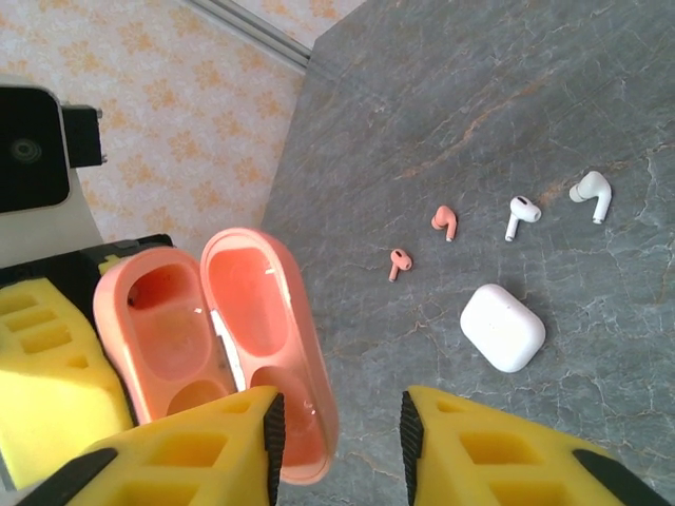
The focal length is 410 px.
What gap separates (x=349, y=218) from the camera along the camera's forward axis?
50.6 centimetres

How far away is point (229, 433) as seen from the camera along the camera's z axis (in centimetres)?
6.8

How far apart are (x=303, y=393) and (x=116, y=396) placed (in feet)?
0.14

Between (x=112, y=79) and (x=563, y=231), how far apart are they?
28.17 inches

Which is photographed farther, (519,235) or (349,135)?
(349,135)

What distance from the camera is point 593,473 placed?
57mm

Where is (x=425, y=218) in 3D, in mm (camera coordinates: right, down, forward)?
(80, -29, 394)

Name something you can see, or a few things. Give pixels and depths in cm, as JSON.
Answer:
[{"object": "open coral case", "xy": [227, 337], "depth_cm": 10.8}, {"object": "worktop", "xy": [475, 84], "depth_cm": 38.9}, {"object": "closed white case", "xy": [503, 327], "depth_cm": 27.3}]

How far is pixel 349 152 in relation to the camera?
0.55 meters

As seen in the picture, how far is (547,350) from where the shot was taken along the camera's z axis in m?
0.27

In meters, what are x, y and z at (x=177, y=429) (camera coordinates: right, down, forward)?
(-0.028, 0.031, 0.070)

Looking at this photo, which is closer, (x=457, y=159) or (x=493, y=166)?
(x=493, y=166)

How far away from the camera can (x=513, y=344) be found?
266mm

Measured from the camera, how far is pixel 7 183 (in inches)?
5.37

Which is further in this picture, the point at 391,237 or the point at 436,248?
the point at 391,237

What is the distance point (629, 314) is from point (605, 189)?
0.258 feet

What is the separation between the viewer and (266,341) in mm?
101

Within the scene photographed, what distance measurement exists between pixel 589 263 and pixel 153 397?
26.0 cm
